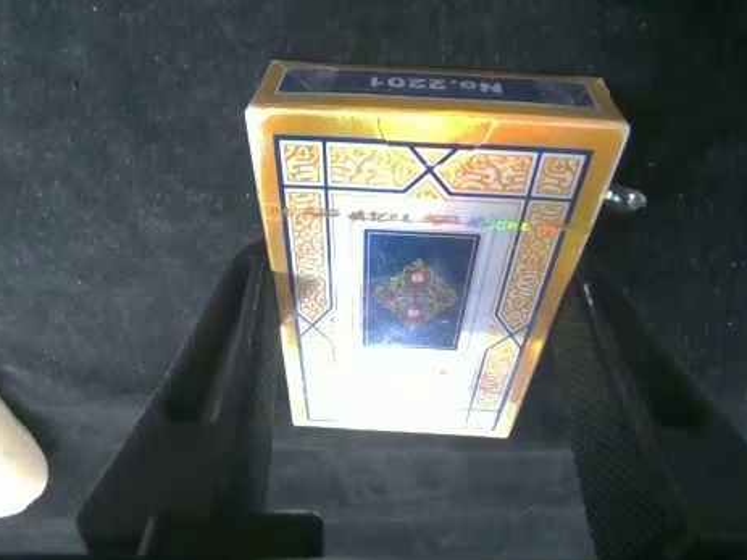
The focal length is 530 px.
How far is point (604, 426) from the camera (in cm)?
10.0
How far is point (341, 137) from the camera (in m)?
0.096
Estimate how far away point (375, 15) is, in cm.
8.7
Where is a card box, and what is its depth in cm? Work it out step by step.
Pixel: (434, 254)
Edge pixels: (266, 241), (578, 259)
Apparent size = sqrt((578 - 266)^2 + (259 - 241)^2) = 313 px
Physical size ≈ 6.6 cm
Distance = focal length * physical size / apparent size = 530 * 6.6 / 313 = 11.2 cm
